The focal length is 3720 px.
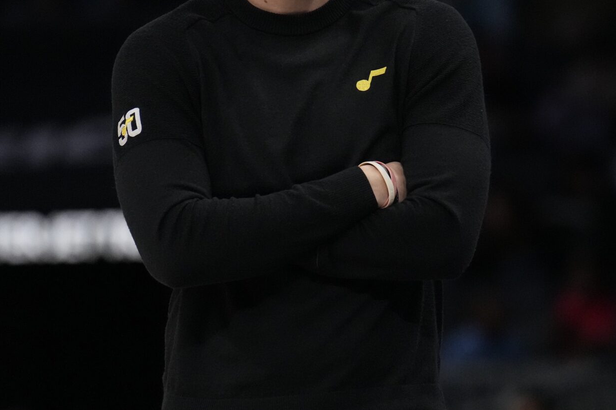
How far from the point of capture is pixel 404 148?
6.42 meters

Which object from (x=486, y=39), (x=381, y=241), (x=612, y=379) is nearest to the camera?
(x=381, y=241)

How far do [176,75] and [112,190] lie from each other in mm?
17049

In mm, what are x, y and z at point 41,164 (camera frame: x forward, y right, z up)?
(24083, -1723, 263)

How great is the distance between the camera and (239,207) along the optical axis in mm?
6107

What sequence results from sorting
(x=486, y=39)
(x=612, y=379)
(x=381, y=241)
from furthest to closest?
(x=486, y=39) → (x=612, y=379) → (x=381, y=241)

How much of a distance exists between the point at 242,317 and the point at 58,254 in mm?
17591

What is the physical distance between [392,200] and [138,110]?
49 cm

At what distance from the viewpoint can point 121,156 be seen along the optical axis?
21.1 ft

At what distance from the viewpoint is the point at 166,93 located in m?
6.38

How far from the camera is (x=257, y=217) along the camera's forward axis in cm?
607

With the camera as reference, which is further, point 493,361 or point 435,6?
point 493,361

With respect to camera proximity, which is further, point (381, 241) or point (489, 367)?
point (489, 367)

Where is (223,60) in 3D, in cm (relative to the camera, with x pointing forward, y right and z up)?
(644, -15, 25)

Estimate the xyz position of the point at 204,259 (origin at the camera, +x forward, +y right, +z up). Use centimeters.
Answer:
(607, -17, -9)

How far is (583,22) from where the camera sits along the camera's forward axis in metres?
26.4

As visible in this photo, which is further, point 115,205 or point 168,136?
point 115,205

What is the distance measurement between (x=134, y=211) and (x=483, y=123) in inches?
25.9

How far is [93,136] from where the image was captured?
78.2 feet

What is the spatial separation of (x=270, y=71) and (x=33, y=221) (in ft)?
58.2

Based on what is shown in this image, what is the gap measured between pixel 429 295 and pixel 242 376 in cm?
49

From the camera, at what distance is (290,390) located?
19.8 feet

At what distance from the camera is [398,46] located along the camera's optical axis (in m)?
6.48
